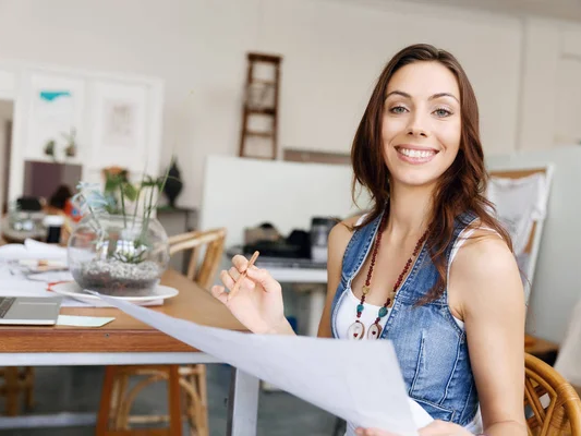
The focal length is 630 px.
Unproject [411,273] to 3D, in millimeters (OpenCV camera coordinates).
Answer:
(208, 94, 1083)

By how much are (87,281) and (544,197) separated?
251cm

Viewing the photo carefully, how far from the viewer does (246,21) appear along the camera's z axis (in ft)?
22.4

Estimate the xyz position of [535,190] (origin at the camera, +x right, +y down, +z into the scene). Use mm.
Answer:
(1254, -142, 3221)

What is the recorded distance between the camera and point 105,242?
139cm

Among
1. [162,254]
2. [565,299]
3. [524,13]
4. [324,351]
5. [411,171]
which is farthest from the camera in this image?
[524,13]

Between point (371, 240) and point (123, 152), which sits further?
point (123, 152)

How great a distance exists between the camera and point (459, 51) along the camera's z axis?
24.4ft

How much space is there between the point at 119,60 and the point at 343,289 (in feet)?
19.2

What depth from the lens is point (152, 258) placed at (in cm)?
143

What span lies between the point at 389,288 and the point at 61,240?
2.12 m

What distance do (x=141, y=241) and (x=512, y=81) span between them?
7083 mm

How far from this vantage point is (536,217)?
10.5 ft

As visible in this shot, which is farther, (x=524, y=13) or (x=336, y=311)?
(x=524, y=13)

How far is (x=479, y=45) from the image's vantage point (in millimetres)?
7491

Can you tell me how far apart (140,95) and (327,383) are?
5743 millimetres

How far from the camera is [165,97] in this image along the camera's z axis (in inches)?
260

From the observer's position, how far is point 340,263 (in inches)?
51.8

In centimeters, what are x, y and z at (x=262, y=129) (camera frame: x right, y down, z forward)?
(-31, -97, 694)

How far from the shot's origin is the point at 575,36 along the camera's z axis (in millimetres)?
7612

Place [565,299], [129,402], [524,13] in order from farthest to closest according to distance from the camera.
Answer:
[524,13] > [565,299] > [129,402]

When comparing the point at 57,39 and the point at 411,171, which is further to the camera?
the point at 57,39

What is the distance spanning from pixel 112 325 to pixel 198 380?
1289 millimetres
